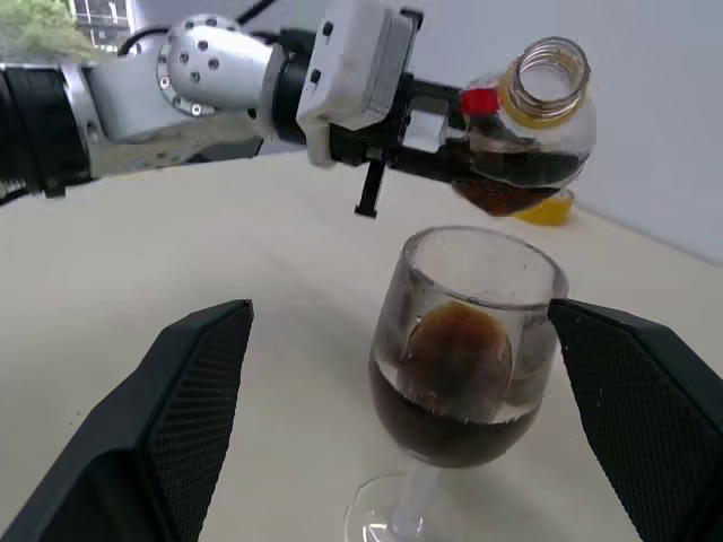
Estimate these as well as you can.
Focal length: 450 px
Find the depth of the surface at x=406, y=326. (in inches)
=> 6.4 inches
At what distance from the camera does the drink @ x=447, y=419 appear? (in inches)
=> 6.3 inches
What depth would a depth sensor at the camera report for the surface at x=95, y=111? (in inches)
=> 9.2 inches
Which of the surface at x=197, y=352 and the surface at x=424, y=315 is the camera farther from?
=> the surface at x=424, y=315
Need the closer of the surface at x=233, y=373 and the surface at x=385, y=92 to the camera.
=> the surface at x=233, y=373
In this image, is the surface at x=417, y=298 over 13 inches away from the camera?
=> nope
